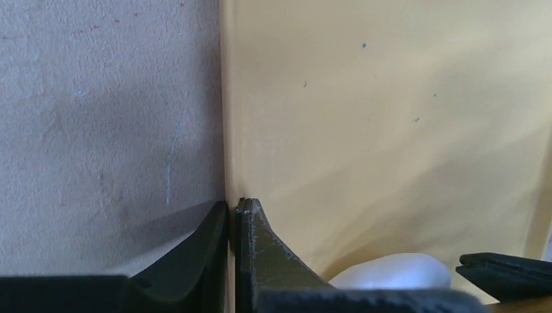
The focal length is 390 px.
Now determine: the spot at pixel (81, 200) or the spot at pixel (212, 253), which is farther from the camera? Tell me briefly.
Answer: I'd go with the spot at pixel (81, 200).
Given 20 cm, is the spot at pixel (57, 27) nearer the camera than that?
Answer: Yes
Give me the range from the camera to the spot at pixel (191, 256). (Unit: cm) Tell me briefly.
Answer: About 9.1 cm.
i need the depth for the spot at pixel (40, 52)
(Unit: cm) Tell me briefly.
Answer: Maybe 10.6 cm.
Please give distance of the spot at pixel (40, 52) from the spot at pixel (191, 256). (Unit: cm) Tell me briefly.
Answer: Approximately 7.3 cm.
